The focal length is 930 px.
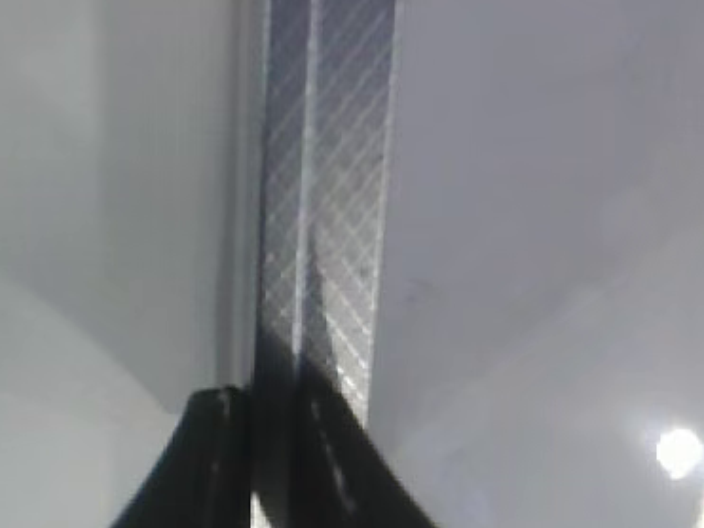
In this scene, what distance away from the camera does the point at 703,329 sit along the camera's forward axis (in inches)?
6.87

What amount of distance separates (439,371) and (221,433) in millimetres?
68

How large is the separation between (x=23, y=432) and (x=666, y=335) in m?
0.112

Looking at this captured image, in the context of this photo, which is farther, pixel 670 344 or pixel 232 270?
pixel 670 344

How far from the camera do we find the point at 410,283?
15.6cm

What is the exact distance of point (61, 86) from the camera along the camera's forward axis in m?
0.128

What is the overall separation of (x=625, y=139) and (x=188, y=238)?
71 mm

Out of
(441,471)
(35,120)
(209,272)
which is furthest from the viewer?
(441,471)

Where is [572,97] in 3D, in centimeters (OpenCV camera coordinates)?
(3.4, -2.6, 14.9)

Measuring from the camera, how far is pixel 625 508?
187mm

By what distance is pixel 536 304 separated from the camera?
0.164m

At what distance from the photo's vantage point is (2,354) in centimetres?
14.2

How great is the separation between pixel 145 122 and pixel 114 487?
6.4cm

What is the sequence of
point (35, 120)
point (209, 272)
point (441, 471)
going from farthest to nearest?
point (441, 471), point (209, 272), point (35, 120)

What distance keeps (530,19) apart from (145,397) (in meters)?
0.085

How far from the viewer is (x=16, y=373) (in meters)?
0.144

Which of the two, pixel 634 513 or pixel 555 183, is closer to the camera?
pixel 555 183

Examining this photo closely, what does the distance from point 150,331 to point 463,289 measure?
5.2 cm

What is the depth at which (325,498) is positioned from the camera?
9.3cm

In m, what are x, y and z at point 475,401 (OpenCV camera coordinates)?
(0.021, 0.024, 0.169)

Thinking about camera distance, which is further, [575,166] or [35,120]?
[575,166]

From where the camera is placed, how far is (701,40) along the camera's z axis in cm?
15.1

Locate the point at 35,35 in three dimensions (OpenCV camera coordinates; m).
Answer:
(-0.044, -0.032, 0.124)
